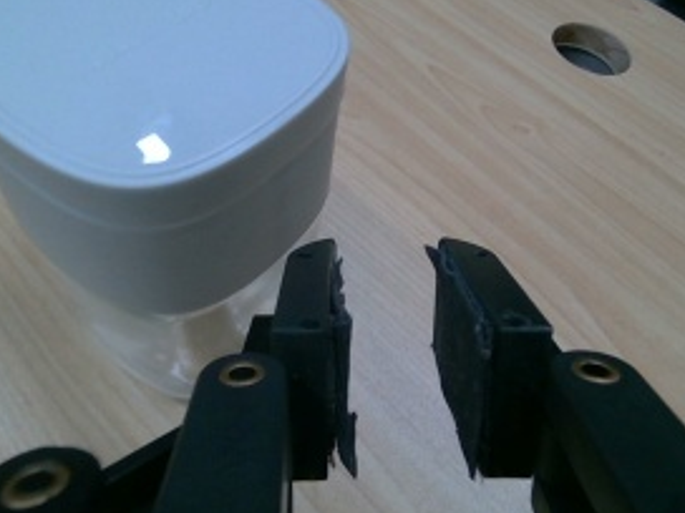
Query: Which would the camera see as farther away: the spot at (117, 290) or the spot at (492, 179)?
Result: spot at (492, 179)
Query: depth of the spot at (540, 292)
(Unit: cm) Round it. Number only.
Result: 23
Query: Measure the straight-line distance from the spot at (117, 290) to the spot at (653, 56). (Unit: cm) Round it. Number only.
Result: 35
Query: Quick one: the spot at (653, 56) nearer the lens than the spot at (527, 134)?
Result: No
